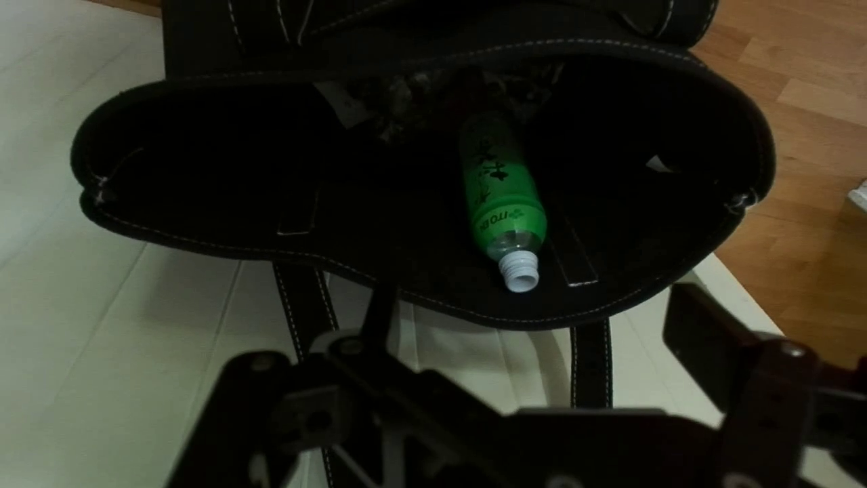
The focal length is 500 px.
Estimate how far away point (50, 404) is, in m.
0.316
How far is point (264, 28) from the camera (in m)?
0.267
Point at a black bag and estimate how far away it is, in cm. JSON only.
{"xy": [224, 168], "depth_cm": 37.7}
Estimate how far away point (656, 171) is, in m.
0.418
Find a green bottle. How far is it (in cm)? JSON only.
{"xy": [506, 212], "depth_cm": 41.4}
